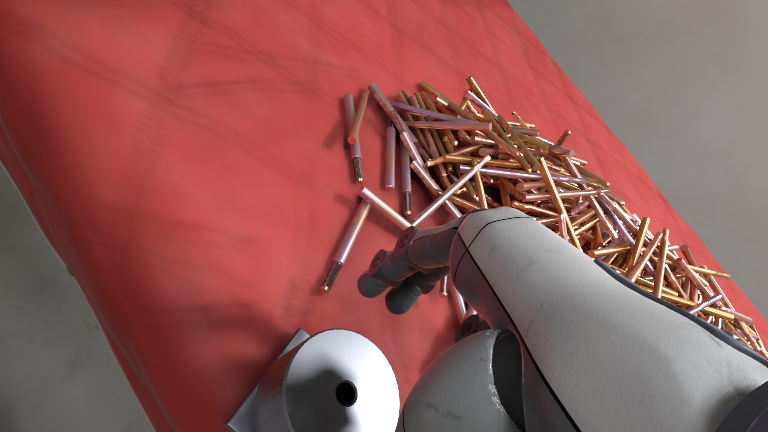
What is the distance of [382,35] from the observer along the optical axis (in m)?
0.472

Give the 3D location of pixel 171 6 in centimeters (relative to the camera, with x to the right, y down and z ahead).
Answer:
(-15.4, -15.2, 31.1)

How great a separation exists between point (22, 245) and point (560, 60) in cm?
124.1

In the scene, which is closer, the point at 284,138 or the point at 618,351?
the point at 618,351

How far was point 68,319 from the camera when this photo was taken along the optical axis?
55.8 centimetres

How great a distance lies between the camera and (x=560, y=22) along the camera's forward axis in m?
1.159

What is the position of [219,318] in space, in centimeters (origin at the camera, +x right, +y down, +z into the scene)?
(-8.4, 5.2, 21.9)

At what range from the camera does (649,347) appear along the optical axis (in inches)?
2.79

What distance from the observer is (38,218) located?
0.254 m

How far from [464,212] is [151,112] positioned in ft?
0.838

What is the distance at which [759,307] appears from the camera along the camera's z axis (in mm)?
1072

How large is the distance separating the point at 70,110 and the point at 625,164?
2.550ft

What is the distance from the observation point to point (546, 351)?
0.270 feet

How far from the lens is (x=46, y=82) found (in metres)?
0.232

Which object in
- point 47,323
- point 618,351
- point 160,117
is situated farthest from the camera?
point 47,323

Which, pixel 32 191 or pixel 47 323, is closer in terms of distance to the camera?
pixel 32 191

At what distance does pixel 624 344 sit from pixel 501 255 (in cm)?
4.2

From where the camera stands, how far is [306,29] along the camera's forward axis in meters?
0.395

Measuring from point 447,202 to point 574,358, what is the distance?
0.281 metres

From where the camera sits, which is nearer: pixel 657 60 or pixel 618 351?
pixel 618 351

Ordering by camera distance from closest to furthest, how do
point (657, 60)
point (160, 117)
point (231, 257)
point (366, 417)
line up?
point (366, 417) → point (231, 257) → point (160, 117) → point (657, 60)

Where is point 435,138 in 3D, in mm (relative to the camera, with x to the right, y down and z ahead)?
(46, -70, 385)

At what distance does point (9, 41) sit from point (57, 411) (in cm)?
46.0
